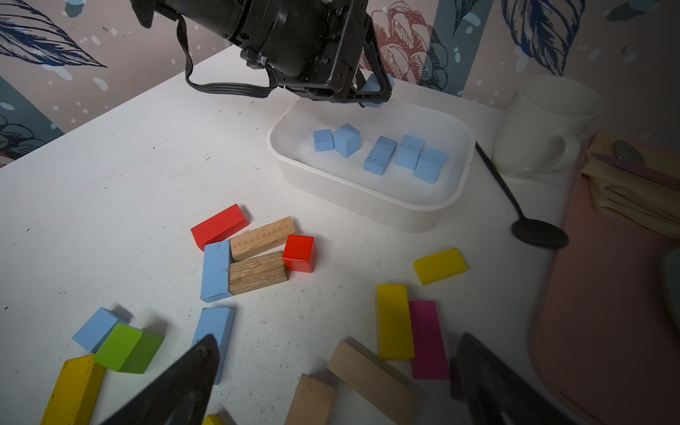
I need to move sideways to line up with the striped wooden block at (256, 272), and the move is 9 cm to the left.
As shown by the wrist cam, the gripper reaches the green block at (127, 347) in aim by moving down.
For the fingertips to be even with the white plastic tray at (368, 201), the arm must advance 18 cm.
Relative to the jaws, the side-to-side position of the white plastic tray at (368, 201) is 3 cm to the right.
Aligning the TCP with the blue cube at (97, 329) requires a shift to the left.
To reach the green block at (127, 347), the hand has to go left.
